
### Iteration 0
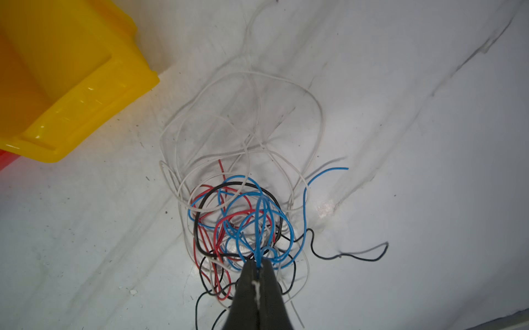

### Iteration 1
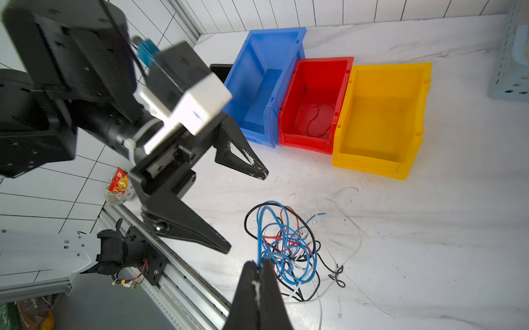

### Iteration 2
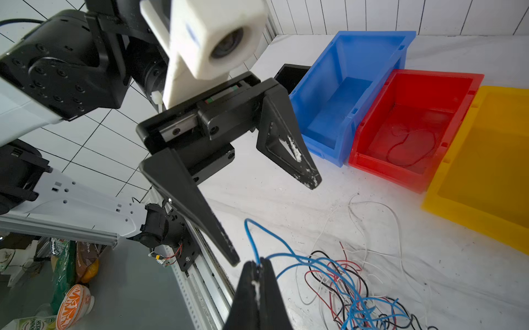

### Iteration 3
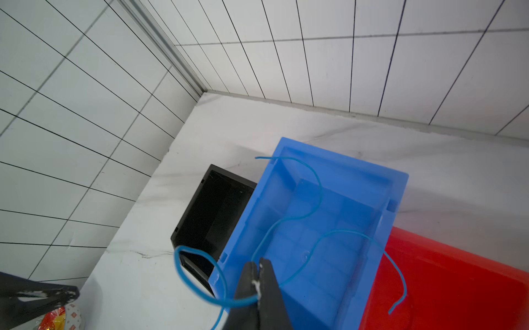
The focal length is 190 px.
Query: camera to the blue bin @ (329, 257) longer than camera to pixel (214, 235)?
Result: No.
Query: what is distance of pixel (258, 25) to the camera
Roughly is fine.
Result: 32 centimetres.
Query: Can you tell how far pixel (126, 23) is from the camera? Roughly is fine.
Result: 44 centimetres.
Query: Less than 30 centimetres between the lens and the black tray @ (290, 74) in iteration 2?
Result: No.
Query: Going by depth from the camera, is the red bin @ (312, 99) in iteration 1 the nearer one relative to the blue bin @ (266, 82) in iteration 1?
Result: Yes.
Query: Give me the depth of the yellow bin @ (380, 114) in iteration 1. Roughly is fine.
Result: 39 centimetres.
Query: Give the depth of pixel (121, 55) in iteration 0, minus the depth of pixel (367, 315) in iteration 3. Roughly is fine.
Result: -11 centimetres.
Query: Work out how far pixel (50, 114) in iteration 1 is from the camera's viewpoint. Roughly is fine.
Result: 16 centimetres.
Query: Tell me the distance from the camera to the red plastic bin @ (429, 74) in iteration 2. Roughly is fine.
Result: 31 centimetres.
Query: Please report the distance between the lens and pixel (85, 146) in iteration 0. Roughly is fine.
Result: 18 centimetres.
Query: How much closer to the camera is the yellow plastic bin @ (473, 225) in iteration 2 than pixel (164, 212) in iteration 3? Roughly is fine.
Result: 21 centimetres.
